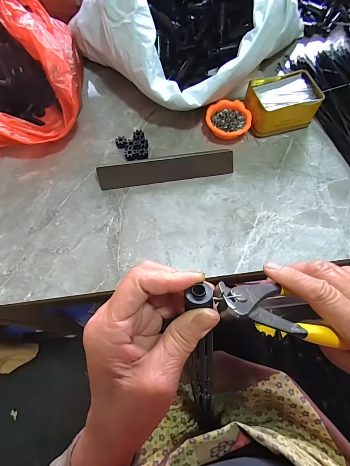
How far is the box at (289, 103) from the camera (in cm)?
48.0
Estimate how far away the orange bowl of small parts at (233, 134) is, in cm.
47.7
